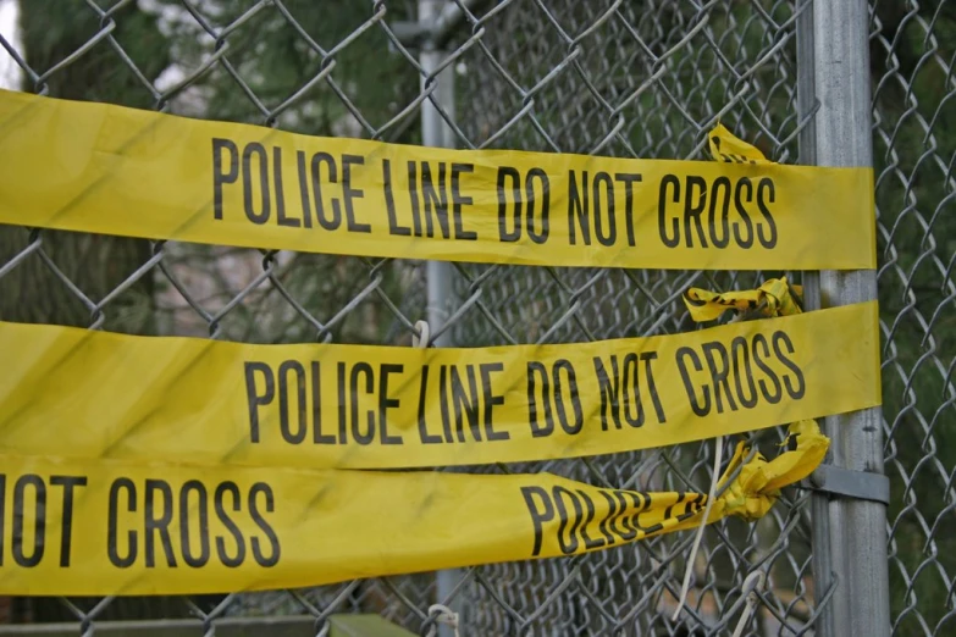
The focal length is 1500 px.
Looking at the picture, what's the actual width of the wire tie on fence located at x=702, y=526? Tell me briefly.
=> About 0.4 cm.
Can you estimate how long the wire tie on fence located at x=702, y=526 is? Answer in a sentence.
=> I'd say 14.0 cm.
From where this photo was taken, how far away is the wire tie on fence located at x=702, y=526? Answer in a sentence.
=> I'd estimate 110.4 cm.
